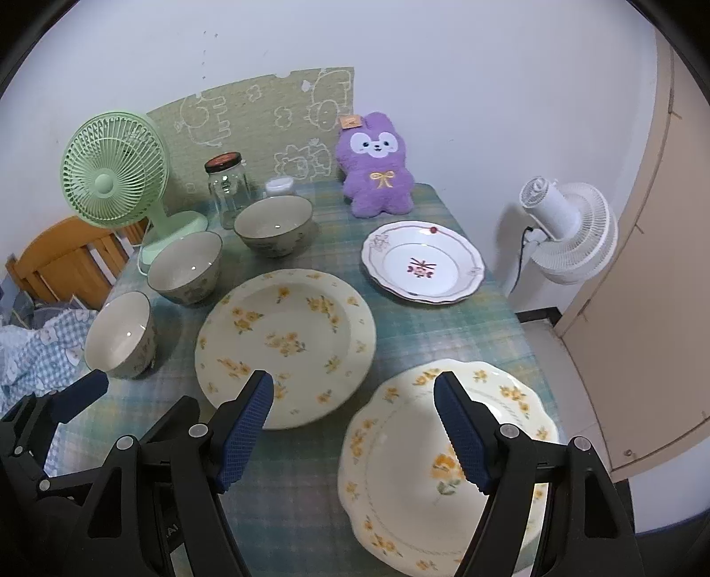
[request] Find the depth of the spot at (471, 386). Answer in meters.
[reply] About 0.240 meters
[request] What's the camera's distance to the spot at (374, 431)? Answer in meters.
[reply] About 0.220 meters
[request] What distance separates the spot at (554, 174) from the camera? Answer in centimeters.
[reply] About 57.8 centimeters
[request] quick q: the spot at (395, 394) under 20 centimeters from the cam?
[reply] Nope
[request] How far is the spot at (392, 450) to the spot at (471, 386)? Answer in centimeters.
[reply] About 9.8 centimeters
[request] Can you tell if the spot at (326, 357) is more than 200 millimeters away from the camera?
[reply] Yep
